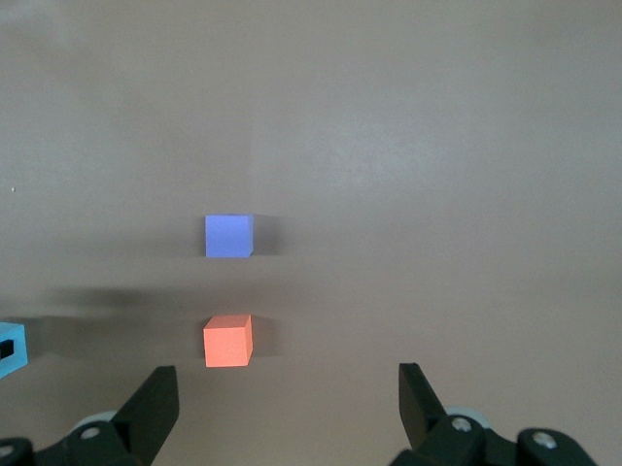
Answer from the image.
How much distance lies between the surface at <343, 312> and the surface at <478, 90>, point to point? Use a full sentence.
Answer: Between the surface at <343, 312> and the surface at <478, 90>, the distance is 404 mm.
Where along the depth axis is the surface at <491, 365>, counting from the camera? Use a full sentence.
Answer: The surface at <491, 365> appears at a camera distance of 628 mm.
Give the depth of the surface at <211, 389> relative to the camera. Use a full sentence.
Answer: The camera is separated from the surface at <211, 389> by 626 mm.
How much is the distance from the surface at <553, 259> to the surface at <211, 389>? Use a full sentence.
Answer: Going straight from the surface at <553, 259> to the surface at <211, 389> covers 602 mm.
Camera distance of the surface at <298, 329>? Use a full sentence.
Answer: In this image, the depth of the surface at <298, 329> is roughly 615 mm.
